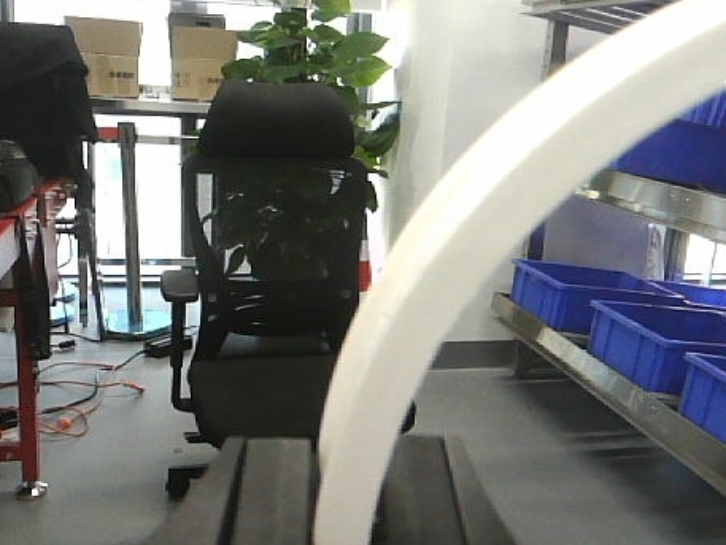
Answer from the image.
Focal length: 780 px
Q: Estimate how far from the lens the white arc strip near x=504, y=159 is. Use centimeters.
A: 7.7
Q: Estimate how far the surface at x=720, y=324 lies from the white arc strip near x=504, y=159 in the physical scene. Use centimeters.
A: 245.4
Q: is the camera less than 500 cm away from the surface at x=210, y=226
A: Yes
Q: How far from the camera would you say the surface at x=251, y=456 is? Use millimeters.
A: 95
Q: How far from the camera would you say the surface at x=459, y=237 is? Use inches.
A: 3.0
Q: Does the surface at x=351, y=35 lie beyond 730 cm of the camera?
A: No
